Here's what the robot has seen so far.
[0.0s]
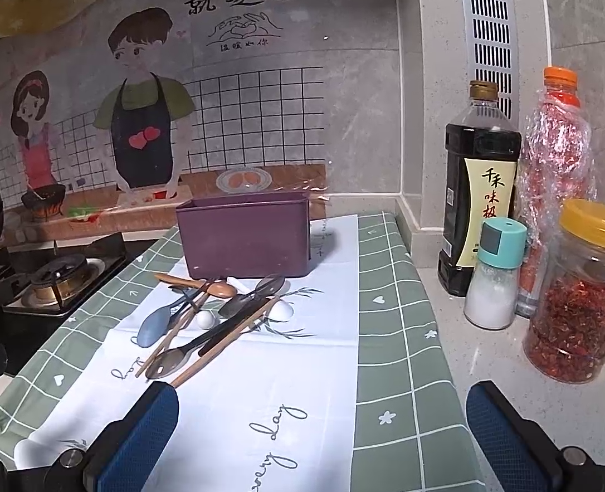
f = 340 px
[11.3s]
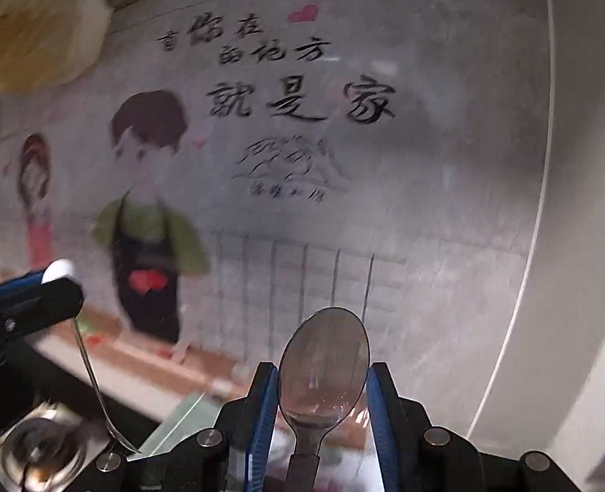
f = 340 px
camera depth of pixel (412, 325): 39.5cm
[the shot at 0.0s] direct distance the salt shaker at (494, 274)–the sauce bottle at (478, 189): 10.0cm
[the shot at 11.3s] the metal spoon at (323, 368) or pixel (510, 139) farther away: pixel (510, 139)
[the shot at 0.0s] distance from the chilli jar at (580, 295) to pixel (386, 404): 19.7cm
